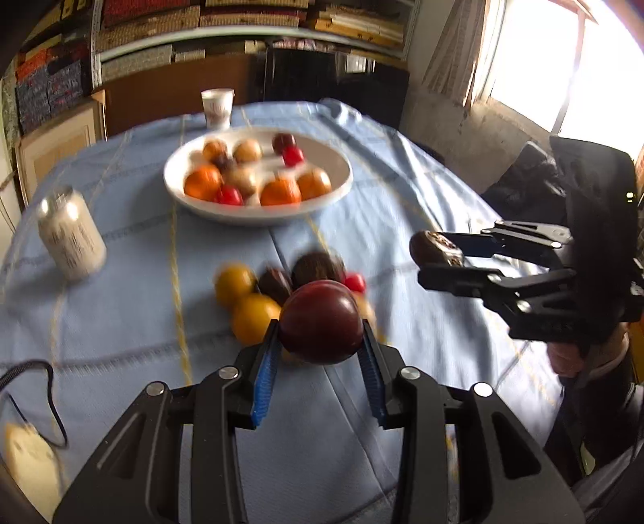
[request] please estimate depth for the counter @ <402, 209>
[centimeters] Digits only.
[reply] 33.5
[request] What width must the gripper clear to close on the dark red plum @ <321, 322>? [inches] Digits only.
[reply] 1.4
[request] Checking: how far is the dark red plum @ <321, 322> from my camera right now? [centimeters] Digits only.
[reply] 9.4
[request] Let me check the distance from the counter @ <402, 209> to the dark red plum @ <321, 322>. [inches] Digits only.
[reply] 11.3
